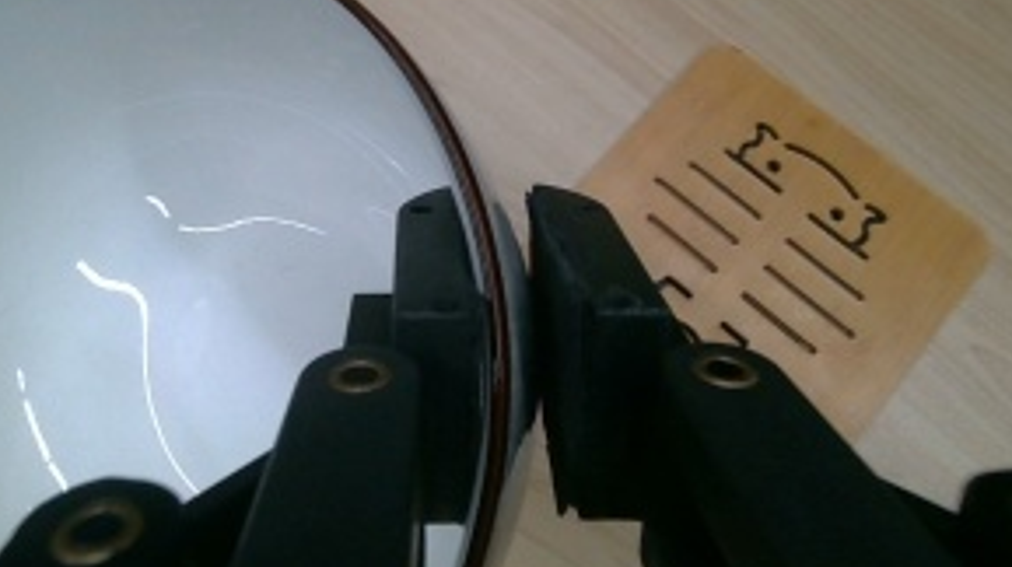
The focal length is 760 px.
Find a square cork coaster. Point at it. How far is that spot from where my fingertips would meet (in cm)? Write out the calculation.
Where the fingertips would meet: at (496, 239), depth: about 11.2 cm
Square cork coaster: at (810, 257), depth: about 30.9 cm
Forward = object depth - fingertip depth = 30.9 - 11.2 = 19.7 cm
Right of the fingertips: about 14.4 cm
Down from the fingertips: about 1.9 cm
Total distance = sqrt(forward^2 + right^2 + down^2) = sqrt(19.7^2 + 14.4^2 + 1.9^2) = 24.5 cm
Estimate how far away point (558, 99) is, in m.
0.34
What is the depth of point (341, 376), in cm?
7.0
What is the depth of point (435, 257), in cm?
8.6
